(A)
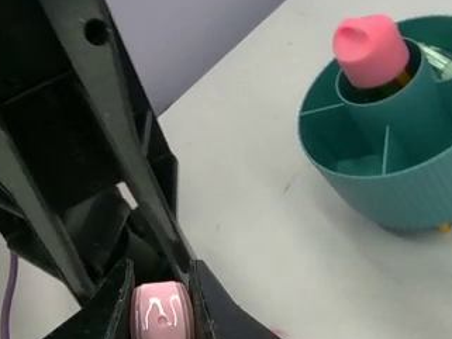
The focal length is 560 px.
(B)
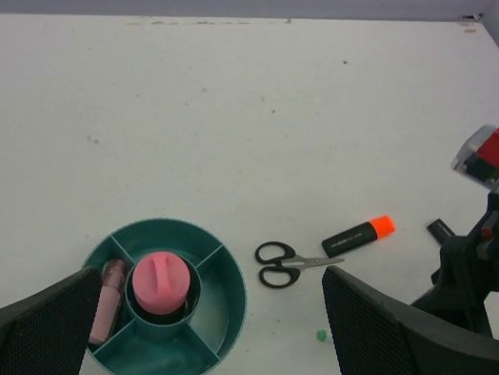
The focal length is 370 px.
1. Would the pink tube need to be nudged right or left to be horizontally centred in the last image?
Right
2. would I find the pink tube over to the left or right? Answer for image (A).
Right
